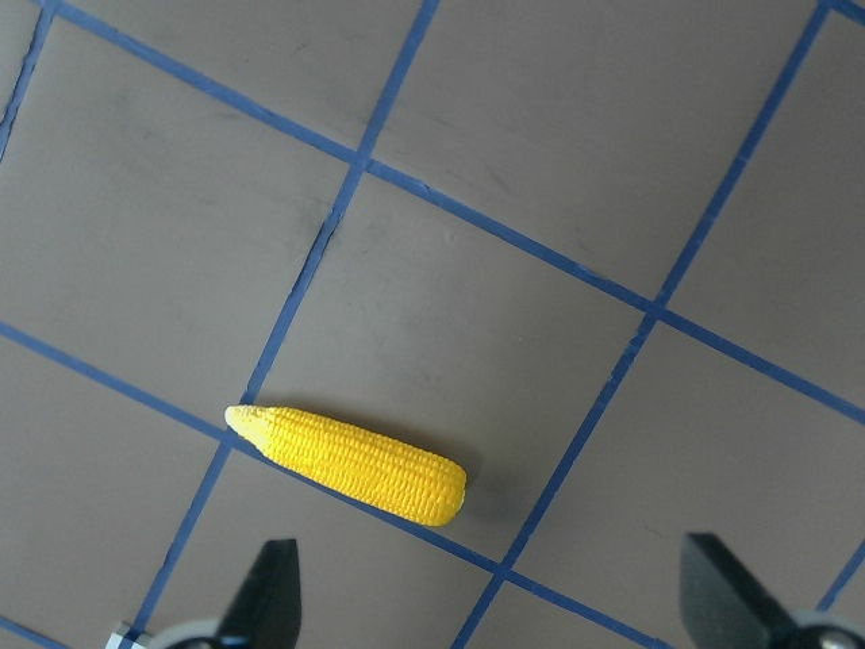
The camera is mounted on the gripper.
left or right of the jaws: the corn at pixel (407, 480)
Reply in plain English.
Going by the photo, left.
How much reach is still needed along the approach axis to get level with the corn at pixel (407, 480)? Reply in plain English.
Estimated 275 mm.
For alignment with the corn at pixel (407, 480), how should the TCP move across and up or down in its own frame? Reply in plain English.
It's 33 mm to the left and 81 mm down in the gripper's frame.
